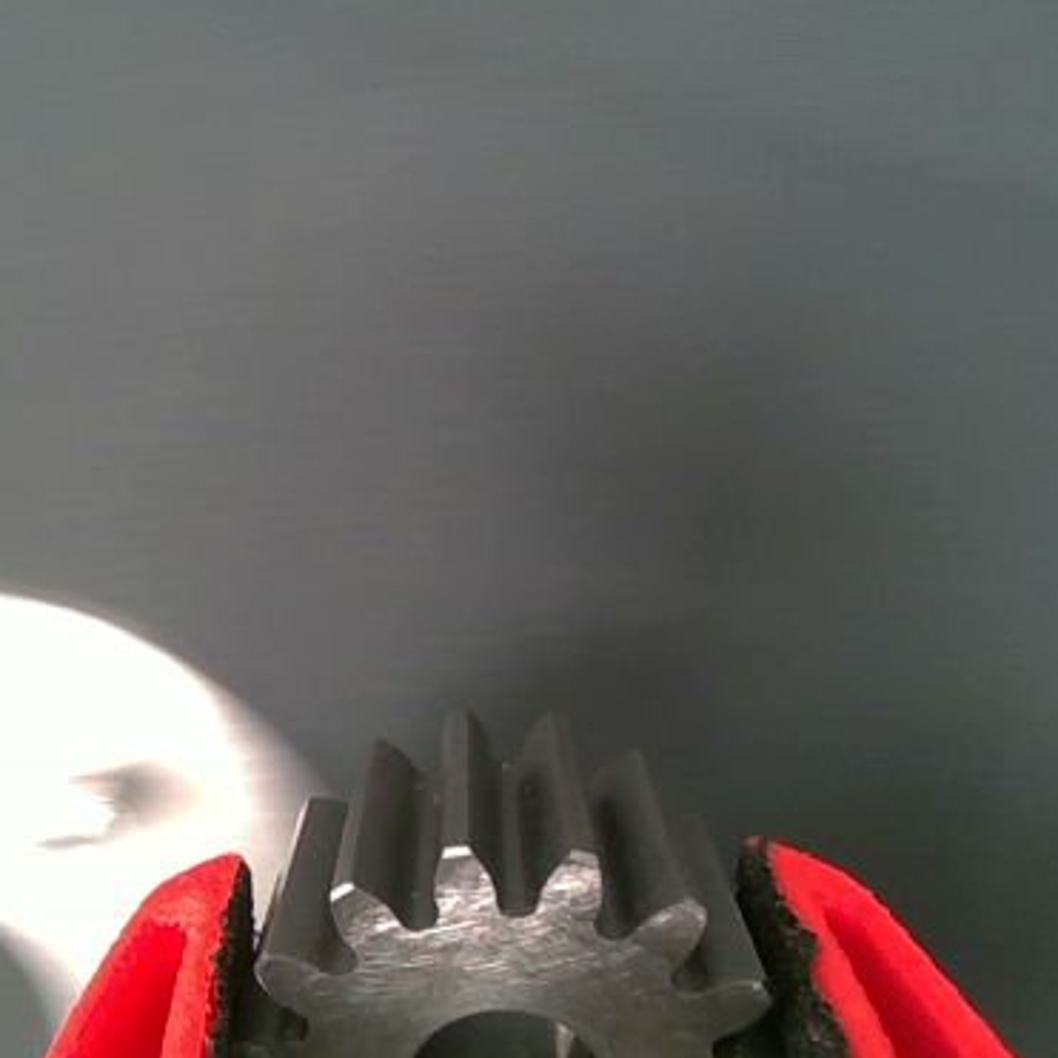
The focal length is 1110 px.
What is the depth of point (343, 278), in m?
0.14
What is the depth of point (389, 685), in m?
0.15
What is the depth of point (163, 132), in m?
0.14
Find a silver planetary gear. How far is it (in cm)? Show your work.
Pixel: (466, 1050)
Edges: (259, 948), (736, 1050)
Size in the image = sqrt((736 - 259)**2 + (1050 - 948)**2) = 488 px
Actual size ~ 3.6 cm
Distance from the camera = focal length * actual size / size in the image = 1110 * 3.6 / 488 = 8.2 cm
